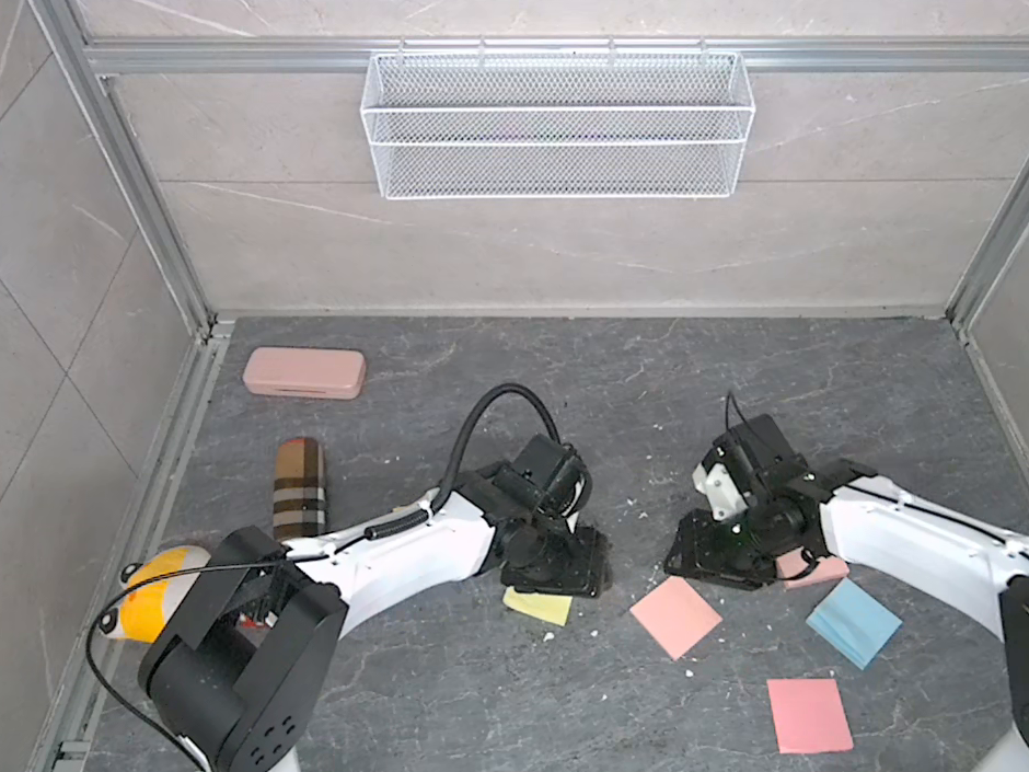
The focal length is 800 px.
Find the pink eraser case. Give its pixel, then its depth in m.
(335, 373), 1.132 m
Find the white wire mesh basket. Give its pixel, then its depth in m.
(612, 135), 0.902 m
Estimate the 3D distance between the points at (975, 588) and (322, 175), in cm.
90.6
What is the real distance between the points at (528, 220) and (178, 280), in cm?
52.6
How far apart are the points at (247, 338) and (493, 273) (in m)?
0.386
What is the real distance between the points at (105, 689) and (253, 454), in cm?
60.6
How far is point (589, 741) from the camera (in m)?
0.839
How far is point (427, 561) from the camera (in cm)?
58.8
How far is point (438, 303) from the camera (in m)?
1.262
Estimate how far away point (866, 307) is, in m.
1.275
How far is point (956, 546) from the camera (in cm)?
54.7
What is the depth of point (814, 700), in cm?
86.7
